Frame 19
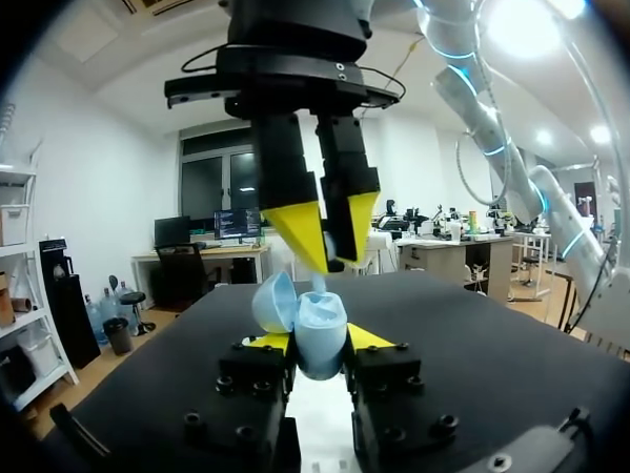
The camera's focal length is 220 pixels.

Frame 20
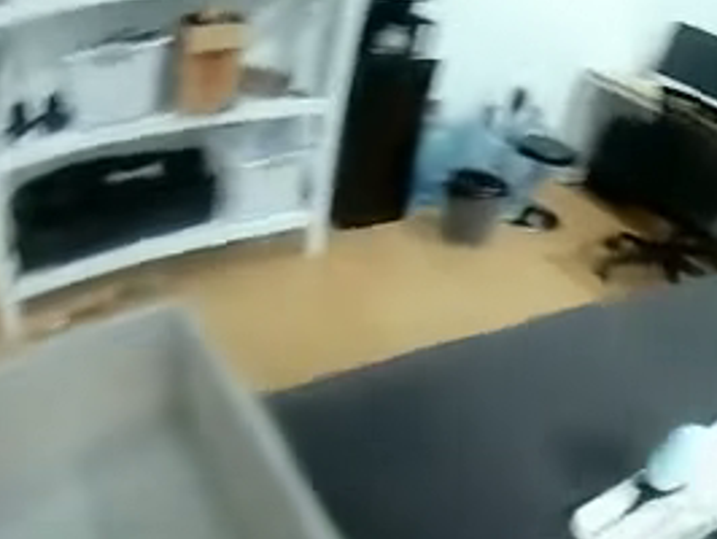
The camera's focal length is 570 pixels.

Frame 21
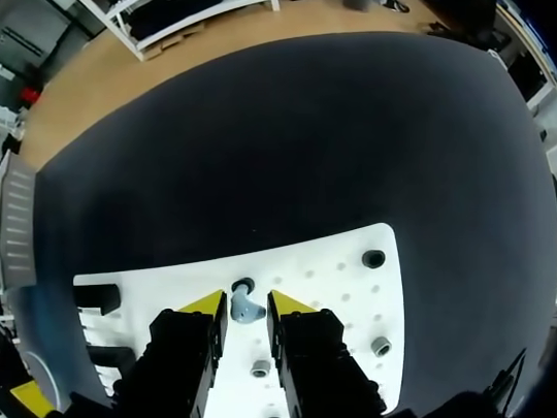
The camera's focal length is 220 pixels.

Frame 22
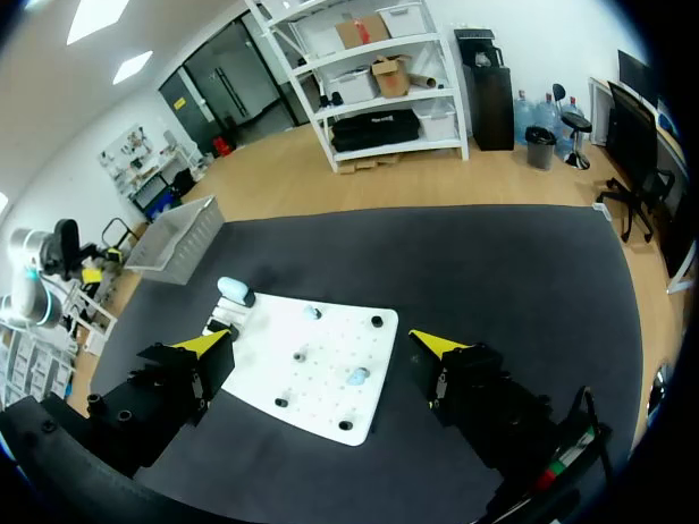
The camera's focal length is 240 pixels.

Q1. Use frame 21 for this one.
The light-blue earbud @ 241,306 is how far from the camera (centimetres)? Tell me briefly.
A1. Maybe 9.9 centimeters.

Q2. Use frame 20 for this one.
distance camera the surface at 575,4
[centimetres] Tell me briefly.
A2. 241.9 centimeters.

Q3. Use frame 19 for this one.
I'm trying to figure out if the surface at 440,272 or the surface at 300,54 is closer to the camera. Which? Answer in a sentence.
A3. The surface at 300,54 is nearer the lens.

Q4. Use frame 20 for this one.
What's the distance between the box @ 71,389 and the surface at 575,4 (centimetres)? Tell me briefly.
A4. approx 274.5 centimeters

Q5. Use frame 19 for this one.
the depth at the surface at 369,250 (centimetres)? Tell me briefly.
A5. Around 123.6 centimeters.

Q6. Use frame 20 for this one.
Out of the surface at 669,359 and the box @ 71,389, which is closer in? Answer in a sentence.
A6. The box @ 71,389 is nearer the lens.

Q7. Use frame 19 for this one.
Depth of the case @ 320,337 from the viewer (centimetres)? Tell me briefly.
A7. 9.5 centimeters, roughly.

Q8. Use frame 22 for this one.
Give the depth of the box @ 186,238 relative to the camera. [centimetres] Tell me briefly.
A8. Roughly 45.3 centimeters.

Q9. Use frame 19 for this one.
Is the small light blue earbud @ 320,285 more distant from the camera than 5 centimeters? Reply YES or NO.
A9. YES.

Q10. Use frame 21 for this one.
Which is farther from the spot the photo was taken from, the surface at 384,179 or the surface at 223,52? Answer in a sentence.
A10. The surface at 223,52, it's more distant.

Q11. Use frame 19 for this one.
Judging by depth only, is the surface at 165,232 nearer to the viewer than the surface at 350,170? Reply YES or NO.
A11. NO.

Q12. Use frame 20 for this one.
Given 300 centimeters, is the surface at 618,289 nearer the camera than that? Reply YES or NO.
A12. YES.

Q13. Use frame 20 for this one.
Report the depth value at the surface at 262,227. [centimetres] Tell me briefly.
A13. Around 200.8 centimeters.

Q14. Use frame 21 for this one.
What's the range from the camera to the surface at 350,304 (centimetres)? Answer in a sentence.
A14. That's 12.5 centimeters.

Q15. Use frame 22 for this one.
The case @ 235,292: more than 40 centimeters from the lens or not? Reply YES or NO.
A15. NO.

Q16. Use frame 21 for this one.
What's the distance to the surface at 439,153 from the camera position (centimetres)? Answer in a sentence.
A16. I'd estimate 14.0 centimeters.

